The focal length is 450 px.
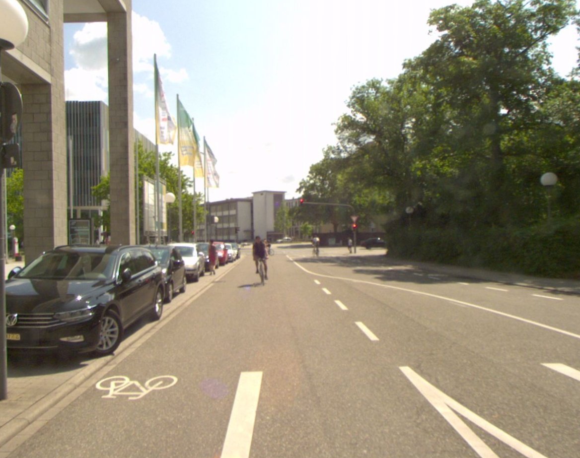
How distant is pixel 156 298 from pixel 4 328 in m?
3.68

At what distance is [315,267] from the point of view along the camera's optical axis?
1004 inches

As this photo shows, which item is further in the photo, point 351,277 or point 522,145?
point 522,145

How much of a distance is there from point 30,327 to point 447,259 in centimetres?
2464

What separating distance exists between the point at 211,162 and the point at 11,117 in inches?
1294

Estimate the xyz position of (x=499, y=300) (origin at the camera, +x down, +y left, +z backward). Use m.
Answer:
(1.91, -5.52, -12.31)

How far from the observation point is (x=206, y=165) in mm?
36330

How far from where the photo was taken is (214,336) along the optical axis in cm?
788

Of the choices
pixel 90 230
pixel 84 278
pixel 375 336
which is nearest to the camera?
pixel 375 336

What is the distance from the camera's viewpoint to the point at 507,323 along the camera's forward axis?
8.86m

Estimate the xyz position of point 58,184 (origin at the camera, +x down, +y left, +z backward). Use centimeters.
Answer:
(-93, 499, -946)

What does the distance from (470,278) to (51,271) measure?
1558cm

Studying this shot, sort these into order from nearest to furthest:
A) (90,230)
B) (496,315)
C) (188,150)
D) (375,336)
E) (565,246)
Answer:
(375,336), (496,315), (565,246), (90,230), (188,150)

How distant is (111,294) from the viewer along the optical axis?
653cm

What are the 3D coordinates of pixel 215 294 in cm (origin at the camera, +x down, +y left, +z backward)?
(209, 241, -1421)

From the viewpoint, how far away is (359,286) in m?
15.6

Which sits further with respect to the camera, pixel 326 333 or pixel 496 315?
pixel 496 315

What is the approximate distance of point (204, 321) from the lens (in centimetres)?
944

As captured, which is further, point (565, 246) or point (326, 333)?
point (565, 246)

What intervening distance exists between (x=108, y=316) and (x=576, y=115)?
17.2m

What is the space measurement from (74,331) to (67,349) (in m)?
0.22

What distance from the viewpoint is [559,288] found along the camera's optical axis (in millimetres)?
14248

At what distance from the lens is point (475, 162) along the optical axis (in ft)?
86.6
